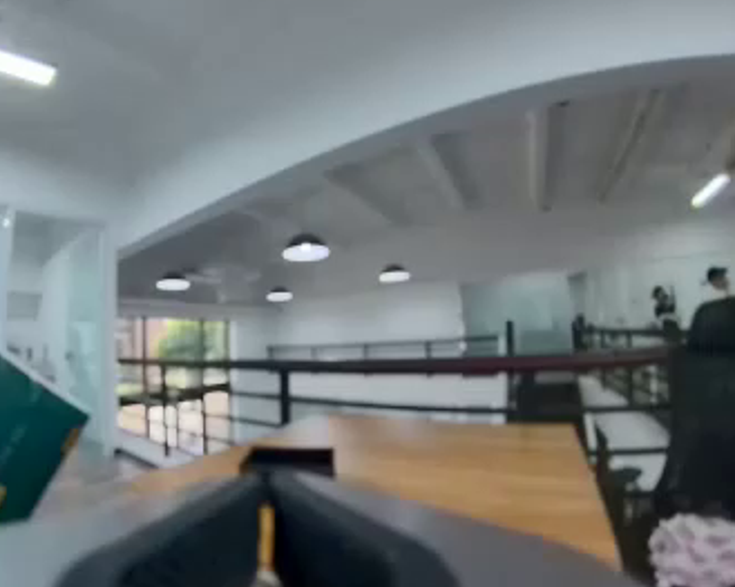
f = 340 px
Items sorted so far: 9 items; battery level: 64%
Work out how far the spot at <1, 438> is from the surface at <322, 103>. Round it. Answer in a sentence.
distance from the spot at <1, 438> to the surface at <322, 103> is roughly 2.2m
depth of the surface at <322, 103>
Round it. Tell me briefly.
The surface at <322, 103> sits 1.9m from the camera.
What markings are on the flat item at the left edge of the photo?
Small orange or yellow patches
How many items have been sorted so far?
So far, 9 items have been sorted.
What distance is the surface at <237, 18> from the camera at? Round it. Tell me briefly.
The depth of the surface at <237, 18> is 2.3m.
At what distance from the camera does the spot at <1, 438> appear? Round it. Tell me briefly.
From the lens, the spot at <1, 438> is about 0.1m away.
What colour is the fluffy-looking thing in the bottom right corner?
Pale pink
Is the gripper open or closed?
The gripper looks closed, with its tips together.
